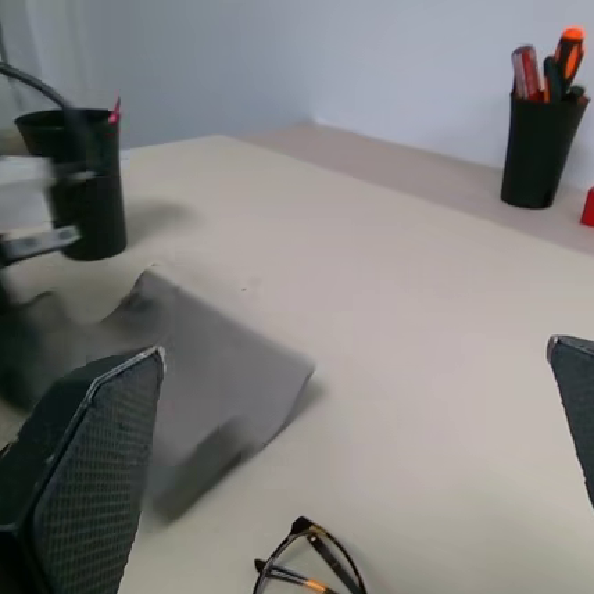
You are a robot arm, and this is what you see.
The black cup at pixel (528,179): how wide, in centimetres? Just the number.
6.4
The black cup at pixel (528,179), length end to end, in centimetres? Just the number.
11.4
